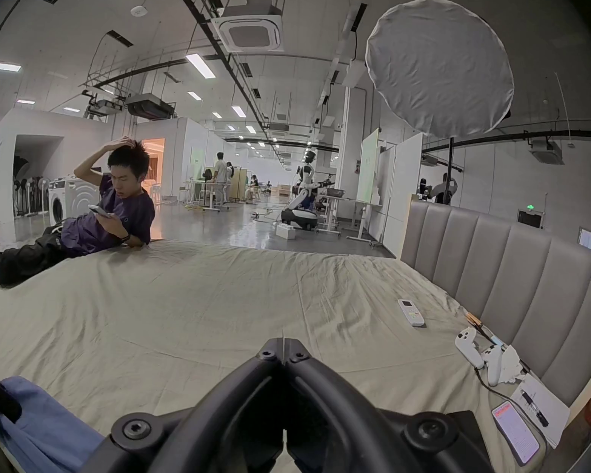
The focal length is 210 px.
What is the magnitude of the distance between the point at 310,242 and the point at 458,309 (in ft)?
9.41

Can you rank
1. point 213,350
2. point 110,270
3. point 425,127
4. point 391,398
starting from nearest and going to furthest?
point 391,398, point 213,350, point 110,270, point 425,127

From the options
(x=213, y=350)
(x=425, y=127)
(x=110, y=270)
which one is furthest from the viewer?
(x=425, y=127)

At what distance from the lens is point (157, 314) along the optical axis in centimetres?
42.7

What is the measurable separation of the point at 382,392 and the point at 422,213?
2.981 ft

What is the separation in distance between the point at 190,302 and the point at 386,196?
145.17 inches

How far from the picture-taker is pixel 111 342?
292 millimetres

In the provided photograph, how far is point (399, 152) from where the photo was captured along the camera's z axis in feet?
10.12

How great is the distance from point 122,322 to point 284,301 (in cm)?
43.9

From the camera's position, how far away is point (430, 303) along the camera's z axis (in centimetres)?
64.8

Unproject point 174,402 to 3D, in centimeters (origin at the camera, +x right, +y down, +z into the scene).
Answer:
(-18.4, 25.4, 22.7)

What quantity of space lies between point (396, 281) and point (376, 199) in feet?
10.81

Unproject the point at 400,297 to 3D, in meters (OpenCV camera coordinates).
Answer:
(0.378, 0.212, 0.691)

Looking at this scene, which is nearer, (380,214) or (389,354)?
(389,354)

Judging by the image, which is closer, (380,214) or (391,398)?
(391,398)

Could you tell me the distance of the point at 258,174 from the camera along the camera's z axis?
245.48 inches

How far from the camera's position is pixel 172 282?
59.8 cm

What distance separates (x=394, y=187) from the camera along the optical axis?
3.23 m

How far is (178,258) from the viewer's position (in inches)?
30.82

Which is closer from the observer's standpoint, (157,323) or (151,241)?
(157,323)

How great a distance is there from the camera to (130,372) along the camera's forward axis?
0.25 meters

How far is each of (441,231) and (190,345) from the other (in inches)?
39.40

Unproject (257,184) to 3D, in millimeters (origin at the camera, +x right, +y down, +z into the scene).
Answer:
(-1113, -1566, 6189)
